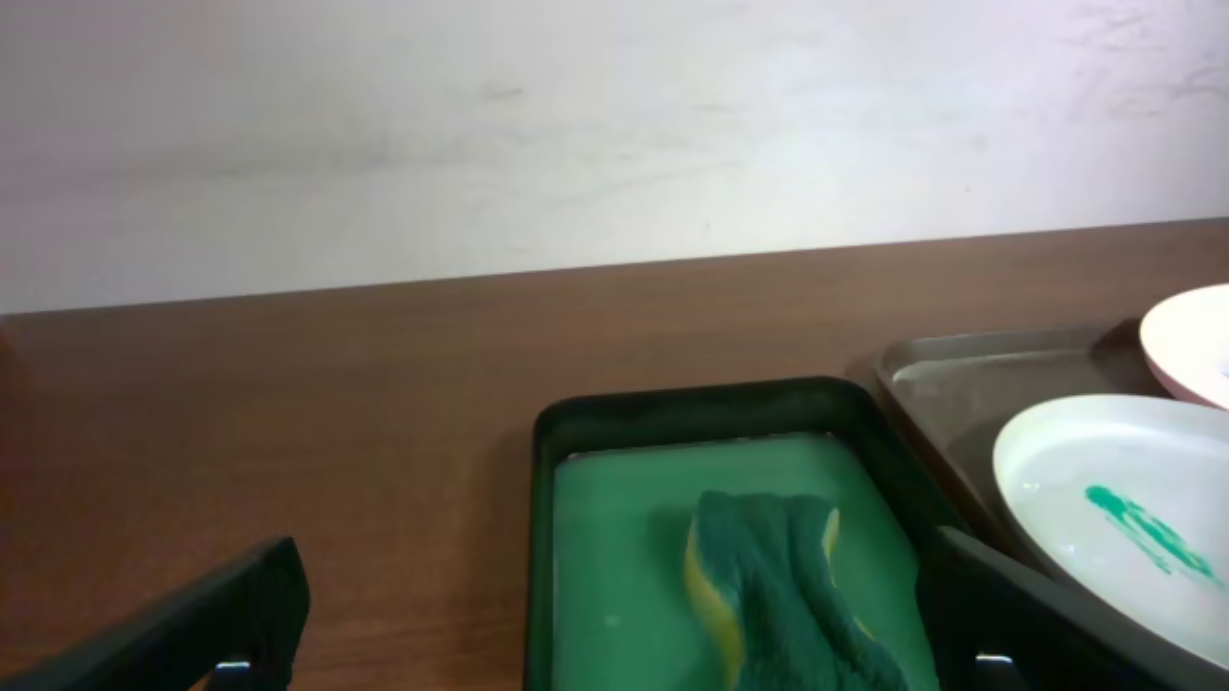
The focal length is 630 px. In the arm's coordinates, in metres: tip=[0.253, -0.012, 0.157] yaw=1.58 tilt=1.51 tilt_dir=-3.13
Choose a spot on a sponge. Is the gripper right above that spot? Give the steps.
Sponge: at (771, 595)
Going straight down, the gripper lands: below the image
Gap right in the image ≈ 0.057 m
Gap up in the image ≈ 0.101 m
Image right, in the arm's axes = (cos(yaw), sin(yaw)) = (cos(1.58), sin(1.58)) = (-0.009, 1.000)
Image up, in the arm's axes = (-sin(yaw), cos(yaw)) = (-1.000, -0.009)
Move = gap right × image right + gap up × image up = 0.057 × (-0.009, 1.000) + 0.101 × (-1.000, -0.009) = (-0.102, 0.056) m
Target = tip + move = (0.253, -0.012) + (-0.102, 0.056) = (0.151, 0.044) m
Distance to move = √((-0.102)² + 0.056²) = 0.116 m
Lined up (within 0.02 m)? 0.116 ≥ 0.02, so no
